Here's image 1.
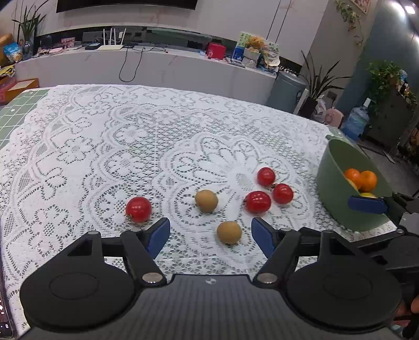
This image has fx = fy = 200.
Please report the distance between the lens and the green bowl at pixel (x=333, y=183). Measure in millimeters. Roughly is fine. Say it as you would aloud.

two hundred sixty millimetres

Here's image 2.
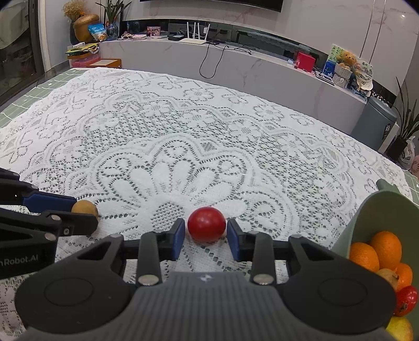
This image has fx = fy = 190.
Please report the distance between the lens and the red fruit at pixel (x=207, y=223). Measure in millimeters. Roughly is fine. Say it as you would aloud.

one hundred forty-one millimetres

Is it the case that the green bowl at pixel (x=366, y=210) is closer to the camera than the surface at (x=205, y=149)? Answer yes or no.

yes

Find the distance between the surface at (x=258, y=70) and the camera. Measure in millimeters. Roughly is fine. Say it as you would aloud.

one thousand two hundred six millimetres

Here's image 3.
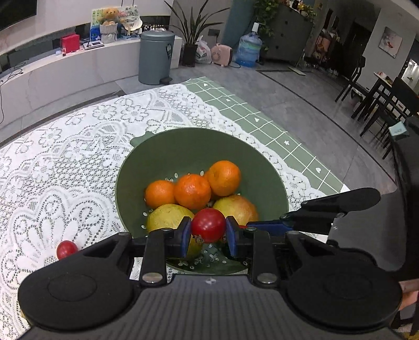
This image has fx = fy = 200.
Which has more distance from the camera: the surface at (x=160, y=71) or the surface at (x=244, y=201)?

the surface at (x=160, y=71)

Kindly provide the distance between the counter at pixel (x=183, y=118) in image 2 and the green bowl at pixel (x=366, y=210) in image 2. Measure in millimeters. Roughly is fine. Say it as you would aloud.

two hundred sixty-six millimetres

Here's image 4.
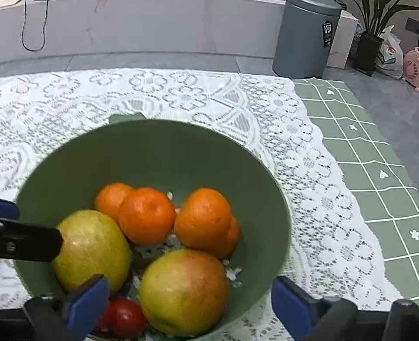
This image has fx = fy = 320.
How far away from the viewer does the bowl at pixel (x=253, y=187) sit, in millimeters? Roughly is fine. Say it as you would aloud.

two hundred sixty-six millimetres

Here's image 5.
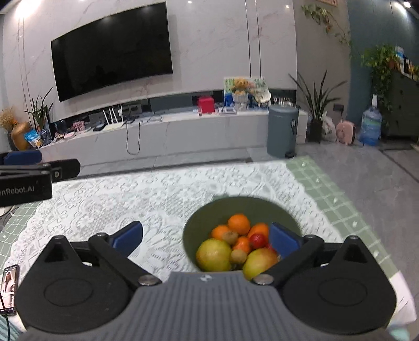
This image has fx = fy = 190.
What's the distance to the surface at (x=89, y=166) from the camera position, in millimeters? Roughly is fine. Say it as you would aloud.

one thousand seven hundred seven millimetres

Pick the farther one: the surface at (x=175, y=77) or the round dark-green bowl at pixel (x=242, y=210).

the surface at (x=175, y=77)

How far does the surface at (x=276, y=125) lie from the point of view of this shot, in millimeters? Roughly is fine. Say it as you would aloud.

one thousand four hundred thirty-three millimetres

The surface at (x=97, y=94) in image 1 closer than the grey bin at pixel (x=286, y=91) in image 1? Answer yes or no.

yes

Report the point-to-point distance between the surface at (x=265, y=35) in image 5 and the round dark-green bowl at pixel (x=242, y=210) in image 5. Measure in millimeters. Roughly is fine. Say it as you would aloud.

one thousand seven hundred eighty-seven millimetres

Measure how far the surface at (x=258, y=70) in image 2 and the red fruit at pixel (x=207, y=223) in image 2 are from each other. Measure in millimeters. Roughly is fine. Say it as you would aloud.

one thousand three hundred seventy millimetres

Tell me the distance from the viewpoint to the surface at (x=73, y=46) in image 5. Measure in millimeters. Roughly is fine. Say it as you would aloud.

one thousand two hundred seventeen millimetres

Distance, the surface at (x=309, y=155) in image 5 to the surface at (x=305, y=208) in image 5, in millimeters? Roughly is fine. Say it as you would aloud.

one thousand two hundred ninety-seven millimetres

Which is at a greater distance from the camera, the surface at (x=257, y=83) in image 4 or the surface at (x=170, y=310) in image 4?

the surface at (x=257, y=83) in image 4

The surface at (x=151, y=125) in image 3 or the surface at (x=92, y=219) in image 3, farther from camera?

the surface at (x=151, y=125) in image 3

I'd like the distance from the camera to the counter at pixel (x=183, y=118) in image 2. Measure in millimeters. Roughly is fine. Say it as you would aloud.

two hundred ninety-three millimetres

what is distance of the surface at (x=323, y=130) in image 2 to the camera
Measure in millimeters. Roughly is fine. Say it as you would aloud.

three hundred thirty-one millimetres

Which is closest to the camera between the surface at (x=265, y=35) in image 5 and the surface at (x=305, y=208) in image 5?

the surface at (x=305, y=208) in image 5

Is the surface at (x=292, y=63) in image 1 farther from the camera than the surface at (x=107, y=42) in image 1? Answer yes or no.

yes

